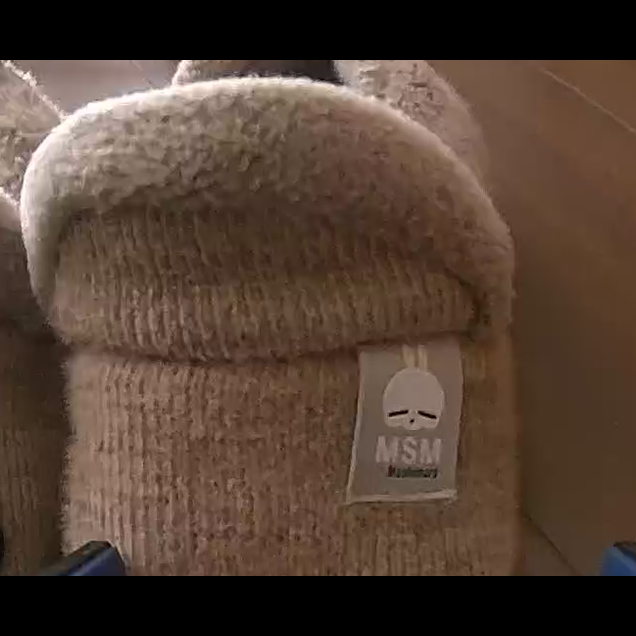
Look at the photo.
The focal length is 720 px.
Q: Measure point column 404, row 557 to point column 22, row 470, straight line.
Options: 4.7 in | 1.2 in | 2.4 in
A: 4.7 in
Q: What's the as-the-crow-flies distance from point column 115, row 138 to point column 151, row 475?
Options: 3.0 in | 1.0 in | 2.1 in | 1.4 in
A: 3.0 in
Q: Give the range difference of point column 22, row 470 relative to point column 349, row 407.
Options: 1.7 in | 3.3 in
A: 1.7 in
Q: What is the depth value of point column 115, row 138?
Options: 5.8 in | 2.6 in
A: 5.8 in
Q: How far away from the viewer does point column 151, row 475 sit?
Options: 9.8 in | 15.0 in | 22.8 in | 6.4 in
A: 6.4 in
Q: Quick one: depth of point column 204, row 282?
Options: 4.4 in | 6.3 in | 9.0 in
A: 6.3 in
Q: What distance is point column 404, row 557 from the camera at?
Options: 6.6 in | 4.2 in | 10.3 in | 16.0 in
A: 6.6 in
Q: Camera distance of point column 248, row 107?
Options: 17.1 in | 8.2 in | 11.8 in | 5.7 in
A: 5.7 in
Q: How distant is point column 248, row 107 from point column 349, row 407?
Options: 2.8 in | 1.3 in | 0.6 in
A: 2.8 in
